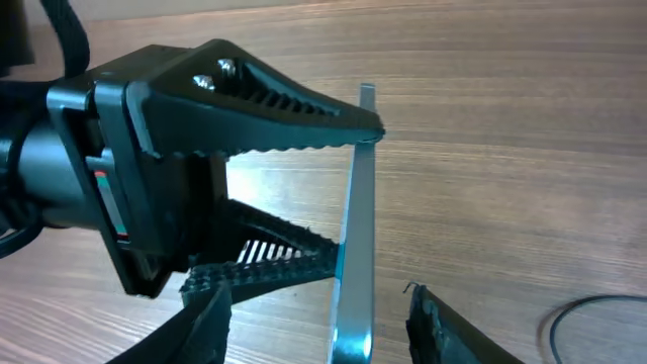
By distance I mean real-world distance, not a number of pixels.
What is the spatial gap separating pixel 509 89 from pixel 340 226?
271 millimetres

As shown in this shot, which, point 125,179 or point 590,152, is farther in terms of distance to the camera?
point 590,152

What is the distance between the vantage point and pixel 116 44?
23.94 inches

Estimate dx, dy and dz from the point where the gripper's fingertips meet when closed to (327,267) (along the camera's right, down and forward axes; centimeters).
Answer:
(0.3, 0.6, 6.2)

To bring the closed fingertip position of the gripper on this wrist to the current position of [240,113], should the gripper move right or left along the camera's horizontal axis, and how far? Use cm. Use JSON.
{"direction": "left", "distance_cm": 2.5}

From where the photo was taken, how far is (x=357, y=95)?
454mm

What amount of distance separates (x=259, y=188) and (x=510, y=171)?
0.310m

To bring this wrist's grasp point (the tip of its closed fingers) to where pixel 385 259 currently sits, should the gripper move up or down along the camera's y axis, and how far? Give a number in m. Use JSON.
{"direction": "down", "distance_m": 0.056}

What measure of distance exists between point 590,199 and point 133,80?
1.411 ft

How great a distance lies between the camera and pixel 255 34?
53.2cm

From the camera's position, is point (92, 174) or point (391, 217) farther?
point (391, 217)

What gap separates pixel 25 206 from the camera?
0.433 ft

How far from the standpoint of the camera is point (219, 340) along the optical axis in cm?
8.6

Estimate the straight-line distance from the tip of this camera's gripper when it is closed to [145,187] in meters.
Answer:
0.071

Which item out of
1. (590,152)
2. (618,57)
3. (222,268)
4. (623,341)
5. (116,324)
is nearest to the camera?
(222,268)

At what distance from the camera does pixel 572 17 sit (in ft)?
1.353

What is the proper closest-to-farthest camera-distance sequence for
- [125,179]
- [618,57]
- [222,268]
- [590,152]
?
[125,179] → [222,268] → [590,152] → [618,57]

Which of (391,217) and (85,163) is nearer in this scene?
(85,163)

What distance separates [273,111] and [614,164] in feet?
1.353

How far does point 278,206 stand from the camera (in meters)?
0.432

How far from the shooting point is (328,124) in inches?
4.62

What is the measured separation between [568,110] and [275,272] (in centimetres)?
40.5

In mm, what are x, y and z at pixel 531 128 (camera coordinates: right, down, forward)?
(249, -62, 384)

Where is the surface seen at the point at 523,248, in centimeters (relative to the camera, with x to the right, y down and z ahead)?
(21.8, 7.2, 34.9)

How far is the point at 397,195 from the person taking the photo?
39.8 centimetres

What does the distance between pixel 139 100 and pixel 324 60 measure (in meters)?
0.425

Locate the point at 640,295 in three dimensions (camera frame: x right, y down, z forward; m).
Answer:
(0.308, 0.110, 0.314)
